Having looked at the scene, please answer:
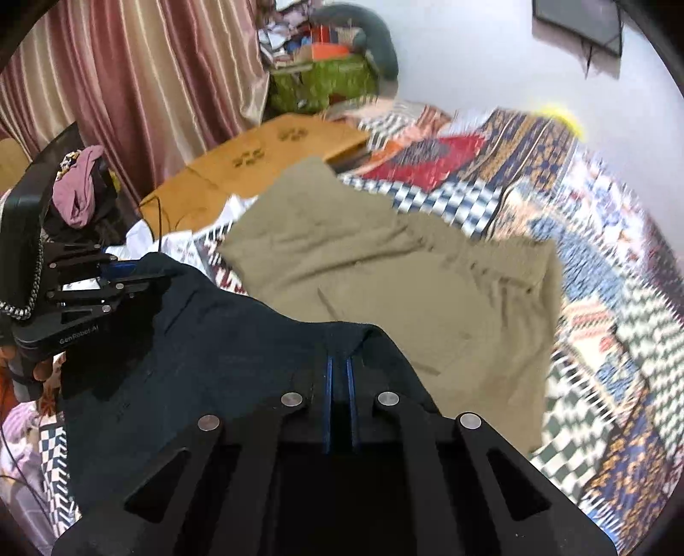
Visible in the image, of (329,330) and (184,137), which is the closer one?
(329,330)

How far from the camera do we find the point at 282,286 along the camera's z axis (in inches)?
8.72

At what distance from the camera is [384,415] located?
0.072 m

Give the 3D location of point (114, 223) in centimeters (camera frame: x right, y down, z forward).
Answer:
(-105.5, -28.9, 92.5)

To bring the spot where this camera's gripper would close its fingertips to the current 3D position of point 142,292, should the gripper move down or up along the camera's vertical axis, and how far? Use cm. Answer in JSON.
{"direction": "up", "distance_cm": 3.0}

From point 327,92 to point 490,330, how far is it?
52.60 inches

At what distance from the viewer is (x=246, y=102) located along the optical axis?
3.896 feet

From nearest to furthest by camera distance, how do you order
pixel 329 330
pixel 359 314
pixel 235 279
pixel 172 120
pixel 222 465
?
pixel 222 465 < pixel 329 330 < pixel 359 314 < pixel 235 279 < pixel 172 120

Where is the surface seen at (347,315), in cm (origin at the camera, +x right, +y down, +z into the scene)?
(1.0, 2.3, 19.1)

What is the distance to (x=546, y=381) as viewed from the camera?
0.119 m

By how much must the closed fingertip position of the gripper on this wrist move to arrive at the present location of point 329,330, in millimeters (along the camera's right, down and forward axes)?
(-4, -10, 19)

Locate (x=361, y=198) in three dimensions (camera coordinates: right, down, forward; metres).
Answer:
(0.033, -0.100, 0.298)

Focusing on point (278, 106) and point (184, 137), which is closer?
point (184, 137)

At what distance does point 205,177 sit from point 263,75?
1.147m

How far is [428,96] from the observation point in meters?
1.089

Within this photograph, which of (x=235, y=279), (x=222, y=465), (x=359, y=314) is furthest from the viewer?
(x=235, y=279)

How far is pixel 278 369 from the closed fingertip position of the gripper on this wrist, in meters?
0.039

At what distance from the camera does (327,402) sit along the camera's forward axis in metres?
0.079

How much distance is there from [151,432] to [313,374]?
142 mm

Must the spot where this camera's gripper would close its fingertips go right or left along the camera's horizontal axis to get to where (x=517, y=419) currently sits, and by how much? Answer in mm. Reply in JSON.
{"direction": "right", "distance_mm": 103}

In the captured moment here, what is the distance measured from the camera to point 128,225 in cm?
107.3

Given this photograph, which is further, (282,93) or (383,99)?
(282,93)

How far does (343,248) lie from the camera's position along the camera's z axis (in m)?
0.239

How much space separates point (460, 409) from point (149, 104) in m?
1.576

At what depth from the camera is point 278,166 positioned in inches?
19.46

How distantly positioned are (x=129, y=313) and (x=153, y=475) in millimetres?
187

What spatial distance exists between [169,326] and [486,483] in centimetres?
21.8
